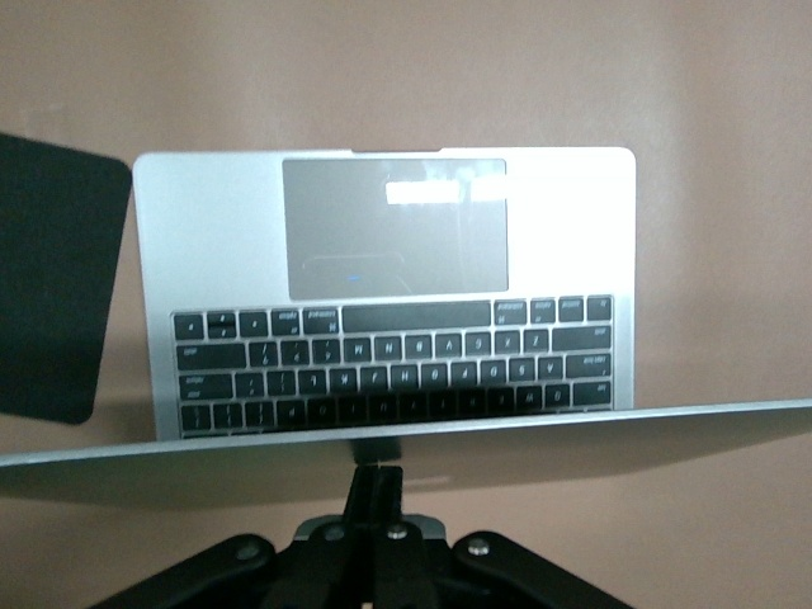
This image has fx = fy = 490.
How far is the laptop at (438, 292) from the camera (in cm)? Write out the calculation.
Real span ≈ 30.3 cm
Edges: (145, 296), (633, 290)
Span in pixels = √((633 - 145)² + (296 - 290)²) = 488 px
Distance = focal length · real span / span in pixels = 490 · 30.3 / 488 = 30.4 cm
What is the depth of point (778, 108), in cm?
32.2
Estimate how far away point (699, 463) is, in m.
0.34
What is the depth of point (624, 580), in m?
0.34
